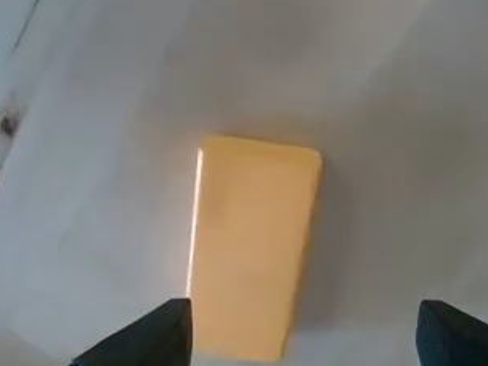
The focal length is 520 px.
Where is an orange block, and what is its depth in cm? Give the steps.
Location: (257, 177)
Edge pixels: (192, 242), (303, 258)
Size in the image = sqrt((303 - 192)**2 + (258 - 242)**2) = 112 px
Real size ~ 2.9 cm
Depth = focal length * real size / size in the image = 520 * 2.9 / 112 = 13.5 cm
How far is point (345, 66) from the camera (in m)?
0.126
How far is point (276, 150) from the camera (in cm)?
12.7
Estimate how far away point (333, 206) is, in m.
0.143
